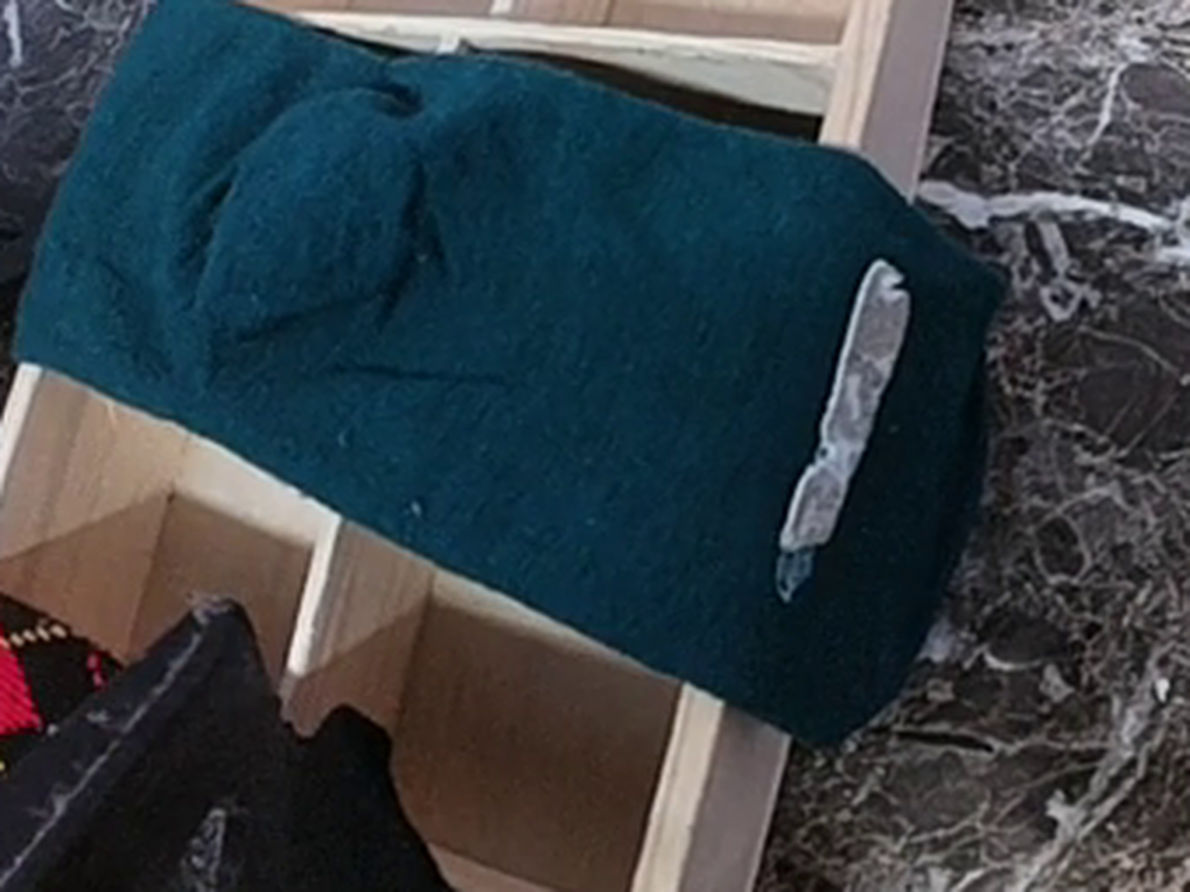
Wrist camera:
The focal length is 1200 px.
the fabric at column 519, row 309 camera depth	184 millimetres
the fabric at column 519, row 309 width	79 millimetres
